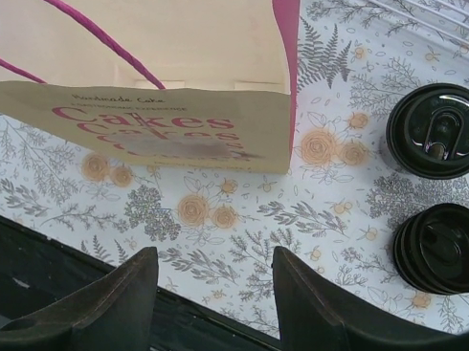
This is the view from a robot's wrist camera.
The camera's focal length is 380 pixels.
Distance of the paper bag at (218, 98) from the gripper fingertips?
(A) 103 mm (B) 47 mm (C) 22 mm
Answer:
(A) 103 mm
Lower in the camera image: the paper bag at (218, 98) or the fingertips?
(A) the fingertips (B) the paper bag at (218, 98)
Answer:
(A) the fingertips
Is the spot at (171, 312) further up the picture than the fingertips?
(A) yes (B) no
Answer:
(B) no
